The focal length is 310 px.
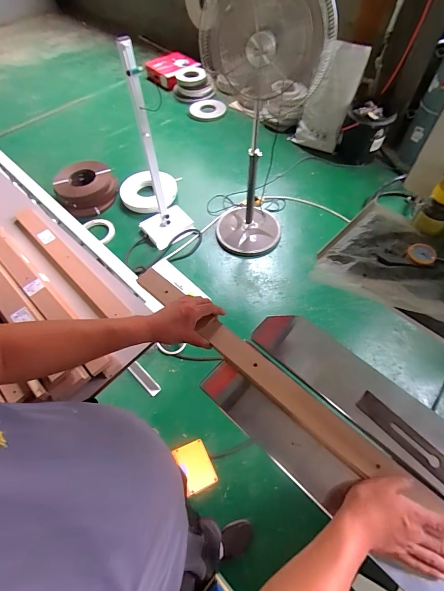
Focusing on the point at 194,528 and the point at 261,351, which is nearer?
the point at 194,528

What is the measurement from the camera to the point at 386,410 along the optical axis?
0.536 meters

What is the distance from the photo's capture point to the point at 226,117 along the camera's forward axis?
2.415 metres

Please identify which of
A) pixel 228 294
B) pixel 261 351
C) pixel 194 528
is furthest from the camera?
pixel 228 294

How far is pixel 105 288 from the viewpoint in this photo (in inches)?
37.57

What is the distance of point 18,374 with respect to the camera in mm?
454

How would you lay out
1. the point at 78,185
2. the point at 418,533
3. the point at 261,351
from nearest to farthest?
1. the point at 418,533
2. the point at 261,351
3. the point at 78,185

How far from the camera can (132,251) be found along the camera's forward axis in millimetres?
1933

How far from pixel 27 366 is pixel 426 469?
2.115 ft

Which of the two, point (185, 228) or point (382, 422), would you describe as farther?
point (185, 228)

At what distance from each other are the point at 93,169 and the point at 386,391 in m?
2.088

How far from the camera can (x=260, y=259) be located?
1.900 meters

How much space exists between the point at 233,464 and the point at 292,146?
221.2 centimetres

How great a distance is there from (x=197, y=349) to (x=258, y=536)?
798 mm

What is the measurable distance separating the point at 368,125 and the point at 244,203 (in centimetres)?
99.7

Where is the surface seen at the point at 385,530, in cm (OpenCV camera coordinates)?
(22.1, 31.9, 41.4)

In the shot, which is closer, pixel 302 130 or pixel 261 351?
pixel 261 351

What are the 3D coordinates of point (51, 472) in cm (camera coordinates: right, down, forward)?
(-15.2, 15.8, 27.4)

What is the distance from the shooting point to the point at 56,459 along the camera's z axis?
0.292 metres

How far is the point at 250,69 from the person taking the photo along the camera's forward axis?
1.178 meters

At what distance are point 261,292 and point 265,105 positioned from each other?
140.5 centimetres

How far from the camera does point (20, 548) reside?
204mm

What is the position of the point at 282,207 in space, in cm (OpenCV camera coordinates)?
(42.1, -60.8, 212.1)
